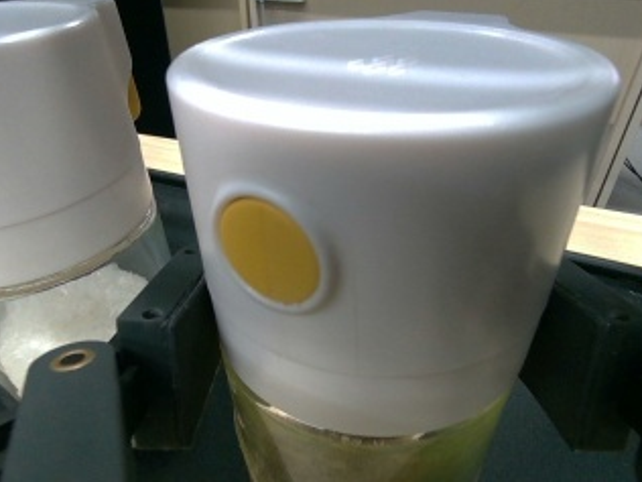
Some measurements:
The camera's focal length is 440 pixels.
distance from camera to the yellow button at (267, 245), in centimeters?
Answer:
The yellow button at (267, 245) sits about 4.2 centimeters away.
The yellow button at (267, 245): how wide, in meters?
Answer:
About 0.012 meters, judging by the image.
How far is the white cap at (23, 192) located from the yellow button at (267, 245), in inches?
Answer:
That's roughly 2.8 inches.
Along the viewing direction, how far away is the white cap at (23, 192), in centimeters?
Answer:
Approximately 8.7 centimeters.
